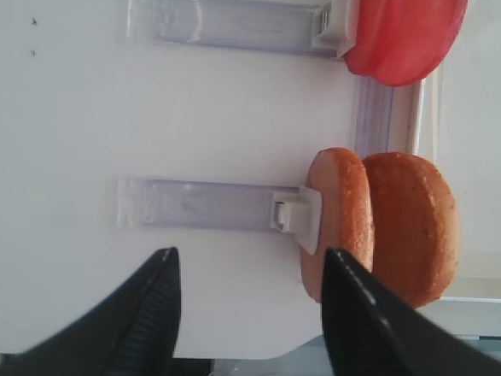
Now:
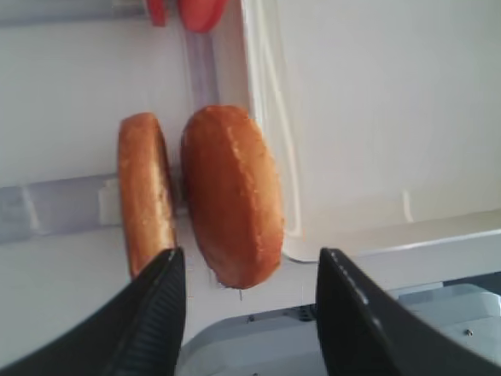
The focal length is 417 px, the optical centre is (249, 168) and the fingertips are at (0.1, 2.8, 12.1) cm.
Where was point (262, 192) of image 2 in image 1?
[449, 238]
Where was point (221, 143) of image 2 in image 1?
[414, 189]
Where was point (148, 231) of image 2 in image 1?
[360, 252]
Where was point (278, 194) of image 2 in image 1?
[459, 242]
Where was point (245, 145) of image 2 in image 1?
[438, 196]
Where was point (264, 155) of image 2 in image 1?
[453, 207]
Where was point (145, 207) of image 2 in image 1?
[361, 232]
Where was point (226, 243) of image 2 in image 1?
[389, 270]
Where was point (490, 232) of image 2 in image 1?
out of view
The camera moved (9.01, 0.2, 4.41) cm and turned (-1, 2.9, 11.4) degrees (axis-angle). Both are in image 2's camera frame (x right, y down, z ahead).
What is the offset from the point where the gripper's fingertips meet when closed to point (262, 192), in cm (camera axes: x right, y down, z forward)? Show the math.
Match in image 1: (449, 238)
Lens distortion: small
With the camera's turn undone = (449, 238) rotated by (1, -2.9, -11.4) degrees = (432, 191)
Disparity in x = 432 - 262 = 170 px
Pixels from centre = 432 - 249 = 183 px
Depth = (focal length × move right - pixels from centre × move ahead) / disparity = (417 × 9.01 - 183 × 4.41) / 170 = (3757.17 - 807.03) / 170 = 2950.14 / 170 = 17.4 cm
Right of the camera = (x - centre x) × depth / focal length = (262 - 249) × 17.4 / 417 = 0.5 cm
Down from the camera = (y - centre y) × depth / focal length = (192 - 168) × 17.4 / 417 = 1.0 cm
From the fingertips = (right, down, depth) - fingertips = (0.5, 1.0, 17.4) - (0.1, 2.8, 12.1) = (0.4, -1.8, 5.3) cm
If I closed now, would that point be between the fingertips? no
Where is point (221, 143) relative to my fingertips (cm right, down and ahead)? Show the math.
Match in image 1: (414, 189)
Lens distortion: small
With the camera's turn undone = (414, 189) rotated by (1, -2.9, -11.4) degrees = (390, 151)
Disparity in x = 390 - 221 = 169 px
Pixels from centre = 390 - 249 = 141 px
Depth = (focal length × move right - pixels from centre × move ahead) / disparity = (417 × 9.01 - 141 × 4.41) / 169 = (3757.17 - 621.81) / 169 = 3135.36 / 169 = 18.6 cm
Right of the camera = (x - centre x) × depth / focal length = (221 - 249) × 18.6 / 417 = -1.2 cm
Down from the camera = (y - centre y) × depth / focal length = (143 - 168) × 18.6 / 417 = -1.1 cm
From the fingertips = (right, down, depth) - fingertips = (-1.2, -1.1, 18.6) - (0.1, 2.8, 12.1) = (-1.3, -3.9, 6.5) cm
If I closed now, would that point be between the fingertips? no
